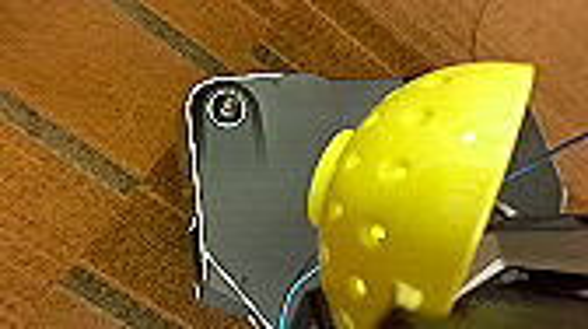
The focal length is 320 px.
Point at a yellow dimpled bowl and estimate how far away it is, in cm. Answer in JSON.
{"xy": [407, 173], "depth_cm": 8.3}
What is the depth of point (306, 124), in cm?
49.2
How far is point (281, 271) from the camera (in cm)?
44.1
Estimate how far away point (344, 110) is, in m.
0.523
